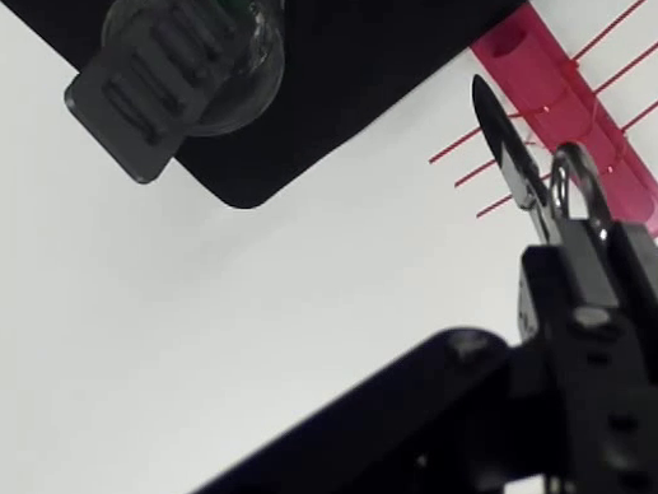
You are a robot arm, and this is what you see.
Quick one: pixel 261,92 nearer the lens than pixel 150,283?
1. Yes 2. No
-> 1
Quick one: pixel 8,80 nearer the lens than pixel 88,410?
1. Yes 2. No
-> 1
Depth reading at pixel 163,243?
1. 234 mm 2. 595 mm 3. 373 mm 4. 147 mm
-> 2
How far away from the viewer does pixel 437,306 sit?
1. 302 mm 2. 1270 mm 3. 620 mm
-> 3
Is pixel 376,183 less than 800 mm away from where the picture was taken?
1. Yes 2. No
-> 1
